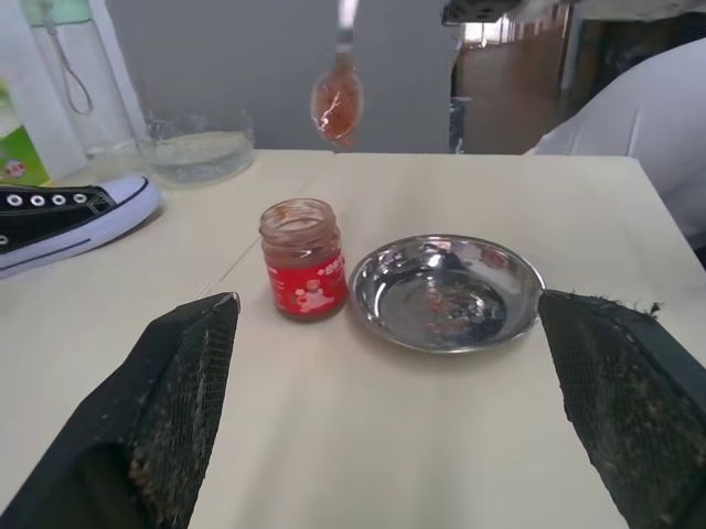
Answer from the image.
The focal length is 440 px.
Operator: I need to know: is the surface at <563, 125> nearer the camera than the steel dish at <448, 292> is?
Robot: No
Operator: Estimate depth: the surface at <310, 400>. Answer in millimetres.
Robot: Approximately 270 mm.
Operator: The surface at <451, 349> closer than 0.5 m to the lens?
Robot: Yes
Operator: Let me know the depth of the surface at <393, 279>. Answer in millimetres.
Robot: Roughly 349 mm.
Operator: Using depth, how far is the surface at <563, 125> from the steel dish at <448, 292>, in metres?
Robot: My estimate is 0.591 m.
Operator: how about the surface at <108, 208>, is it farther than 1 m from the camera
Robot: No
